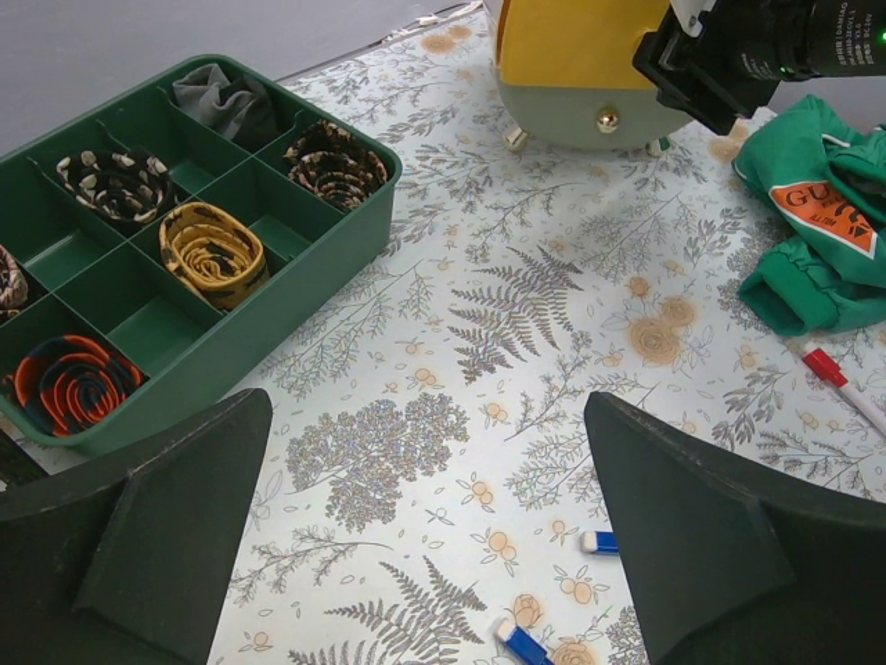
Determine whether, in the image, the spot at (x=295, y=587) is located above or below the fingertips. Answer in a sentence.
In the image, the spot at (x=295, y=587) is below the fingertips.
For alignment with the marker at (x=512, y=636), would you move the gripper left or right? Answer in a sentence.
Relative to the gripper, the marker at (x=512, y=636) is on the right.
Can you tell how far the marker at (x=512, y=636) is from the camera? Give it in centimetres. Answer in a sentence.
The estimated depth of the marker at (x=512, y=636) from the camera is 31.7 centimeters.
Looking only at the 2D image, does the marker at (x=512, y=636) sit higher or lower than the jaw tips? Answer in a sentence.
In the 2D image, the marker at (x=512, y=636) appears lower than the jaw tips.
